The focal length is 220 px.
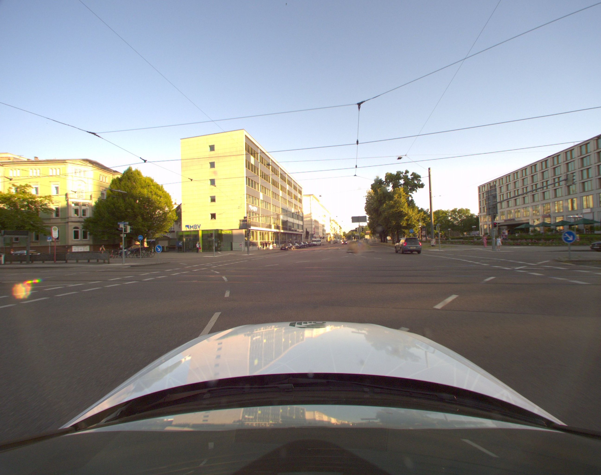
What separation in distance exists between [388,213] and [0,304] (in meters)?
44.4

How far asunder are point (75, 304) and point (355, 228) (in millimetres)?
28243

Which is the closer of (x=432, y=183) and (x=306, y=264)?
(x=306, y=264)

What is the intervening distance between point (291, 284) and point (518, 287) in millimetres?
6645

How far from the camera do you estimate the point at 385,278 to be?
8171 millimetres

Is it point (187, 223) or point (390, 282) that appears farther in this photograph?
point (187, 223)

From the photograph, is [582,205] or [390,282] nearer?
[390,282]

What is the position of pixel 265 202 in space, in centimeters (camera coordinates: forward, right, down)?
(5201, -917, -767)

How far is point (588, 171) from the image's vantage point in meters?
53.2

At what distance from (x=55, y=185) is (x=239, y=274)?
163ft

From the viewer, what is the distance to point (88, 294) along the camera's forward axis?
7.06m

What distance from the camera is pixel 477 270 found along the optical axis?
9412 mm

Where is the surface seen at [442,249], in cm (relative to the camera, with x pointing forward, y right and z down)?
(3010, 1845, 172)

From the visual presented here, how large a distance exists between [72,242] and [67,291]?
4324 cm

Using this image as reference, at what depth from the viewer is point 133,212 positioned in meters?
37.9

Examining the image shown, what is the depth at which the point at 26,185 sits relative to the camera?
38555 mm

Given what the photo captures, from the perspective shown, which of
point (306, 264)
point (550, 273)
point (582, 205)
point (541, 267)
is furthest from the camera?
point (582, 205)

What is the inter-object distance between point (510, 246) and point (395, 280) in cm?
3087

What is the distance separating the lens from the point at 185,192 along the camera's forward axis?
147ft

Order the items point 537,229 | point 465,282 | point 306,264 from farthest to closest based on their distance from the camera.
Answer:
point 537,229, point 306,264, point 465,282

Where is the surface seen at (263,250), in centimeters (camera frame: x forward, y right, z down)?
(4406, -810, 281)

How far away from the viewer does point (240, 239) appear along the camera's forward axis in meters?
42.4

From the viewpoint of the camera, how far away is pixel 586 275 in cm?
753
